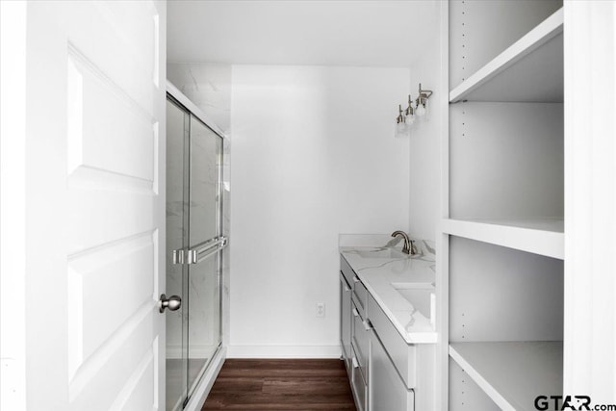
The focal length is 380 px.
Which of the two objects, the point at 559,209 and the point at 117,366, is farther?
the point at 559,209

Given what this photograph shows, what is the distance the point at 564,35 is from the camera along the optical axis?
56cm

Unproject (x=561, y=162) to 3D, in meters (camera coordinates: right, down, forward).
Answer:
(0.74, -0.13, 1.10)

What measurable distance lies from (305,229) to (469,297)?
2.16 m

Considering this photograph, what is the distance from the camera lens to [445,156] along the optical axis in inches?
43.0

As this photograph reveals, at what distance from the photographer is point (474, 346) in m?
1.06

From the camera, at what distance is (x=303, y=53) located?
2.90 metres

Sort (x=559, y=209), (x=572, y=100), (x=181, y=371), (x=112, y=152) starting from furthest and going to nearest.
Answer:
(x=181, y=371), (x=559, y=209), (x=112, y=152), (x=572, y=100)

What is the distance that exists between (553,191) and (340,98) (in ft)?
7.52

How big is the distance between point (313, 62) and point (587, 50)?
9.02 feet

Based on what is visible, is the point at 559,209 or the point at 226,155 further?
the point at 226,155

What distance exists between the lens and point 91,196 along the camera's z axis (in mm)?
705

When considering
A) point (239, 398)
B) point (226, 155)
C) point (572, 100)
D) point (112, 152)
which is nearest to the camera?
point (572, 100)

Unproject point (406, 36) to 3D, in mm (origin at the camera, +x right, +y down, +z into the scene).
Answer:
(682, -1171, 2607)

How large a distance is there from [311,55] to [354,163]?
93cm

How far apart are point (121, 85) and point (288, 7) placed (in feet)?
5.49

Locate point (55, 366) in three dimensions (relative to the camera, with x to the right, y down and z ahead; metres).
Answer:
(-0.38, 0.24, 0.57)

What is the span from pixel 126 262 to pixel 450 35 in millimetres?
1078

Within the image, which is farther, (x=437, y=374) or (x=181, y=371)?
(x=181, y=371)

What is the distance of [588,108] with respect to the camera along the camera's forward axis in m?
0.51

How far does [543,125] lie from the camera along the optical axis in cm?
111

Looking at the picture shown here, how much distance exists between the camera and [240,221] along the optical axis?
317cm

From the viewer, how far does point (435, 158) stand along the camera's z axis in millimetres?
2652
